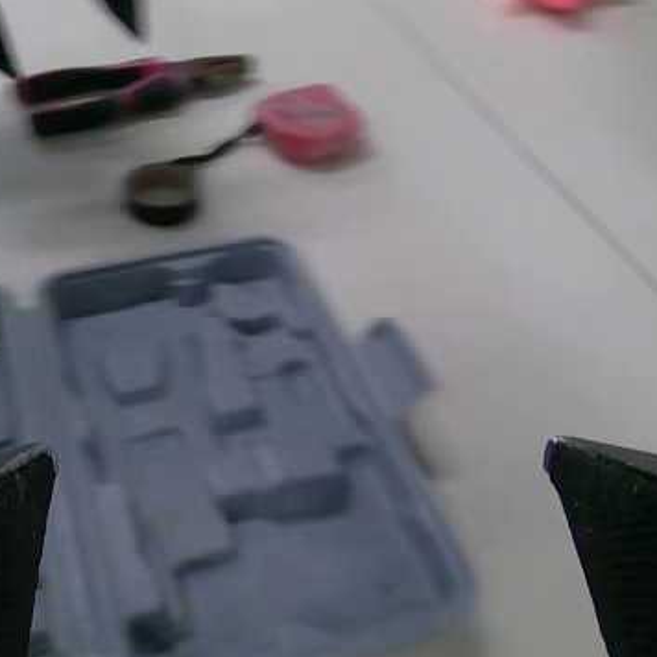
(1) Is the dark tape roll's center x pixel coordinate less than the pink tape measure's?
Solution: Yes
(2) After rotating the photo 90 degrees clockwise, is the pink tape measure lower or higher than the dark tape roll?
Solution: Lower
